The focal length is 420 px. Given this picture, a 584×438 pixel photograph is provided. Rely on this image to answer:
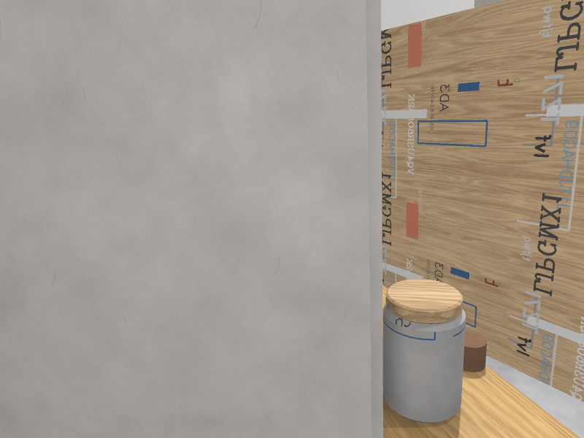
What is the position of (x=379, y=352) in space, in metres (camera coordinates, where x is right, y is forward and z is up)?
(0.061, 0.292, -0.093)

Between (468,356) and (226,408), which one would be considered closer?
(226,408)

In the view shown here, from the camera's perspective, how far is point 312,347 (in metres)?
0.289

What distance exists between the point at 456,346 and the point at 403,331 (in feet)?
0.172

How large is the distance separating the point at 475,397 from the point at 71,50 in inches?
18.94

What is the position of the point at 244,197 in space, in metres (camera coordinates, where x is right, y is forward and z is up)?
(-0.030, 0.263, 0.013)

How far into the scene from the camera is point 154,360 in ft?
0.974

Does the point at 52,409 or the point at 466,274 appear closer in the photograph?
the point at 52,409

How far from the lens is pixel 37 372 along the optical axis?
303mm

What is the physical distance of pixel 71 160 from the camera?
261 mm

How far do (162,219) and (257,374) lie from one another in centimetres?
12.7

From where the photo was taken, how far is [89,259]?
0.278 meters

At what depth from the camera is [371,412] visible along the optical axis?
0.305 meters

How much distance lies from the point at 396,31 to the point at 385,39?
0.038 m

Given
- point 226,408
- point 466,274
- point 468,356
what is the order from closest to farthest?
point 226,408
point 468,356
point 466,274

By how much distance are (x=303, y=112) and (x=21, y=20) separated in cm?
17.0

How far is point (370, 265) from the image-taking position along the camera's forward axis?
0.275m

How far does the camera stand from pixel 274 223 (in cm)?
26.7

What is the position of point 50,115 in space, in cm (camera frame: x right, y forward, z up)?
(-14.6, 25.5, 6.2)

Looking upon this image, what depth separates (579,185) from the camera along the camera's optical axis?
0.700m

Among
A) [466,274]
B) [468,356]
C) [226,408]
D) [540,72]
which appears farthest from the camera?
[466,274]

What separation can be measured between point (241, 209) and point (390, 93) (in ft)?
2.727

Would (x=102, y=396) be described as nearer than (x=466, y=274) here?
Yes
